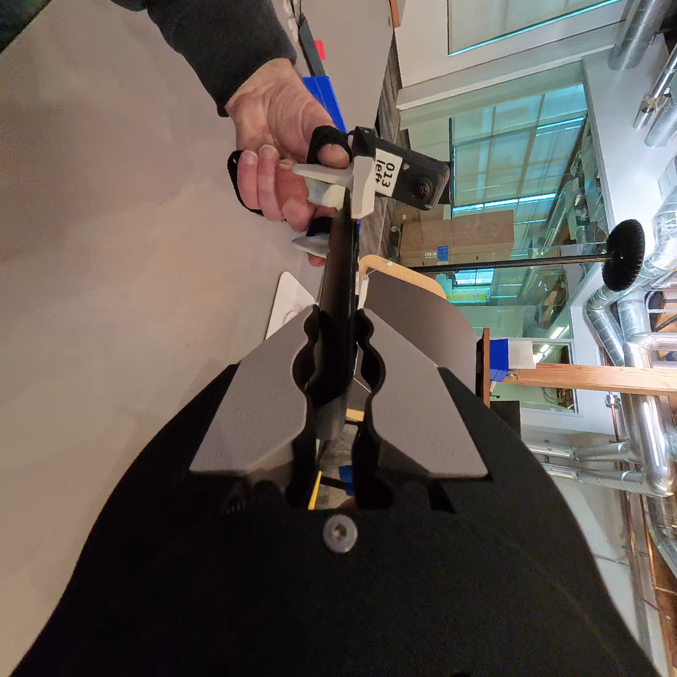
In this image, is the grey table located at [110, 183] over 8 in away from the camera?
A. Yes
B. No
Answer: A
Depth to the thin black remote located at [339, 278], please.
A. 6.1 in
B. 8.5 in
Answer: A
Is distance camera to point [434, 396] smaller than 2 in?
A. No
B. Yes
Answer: A
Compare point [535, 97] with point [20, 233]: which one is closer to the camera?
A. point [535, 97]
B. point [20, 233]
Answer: B
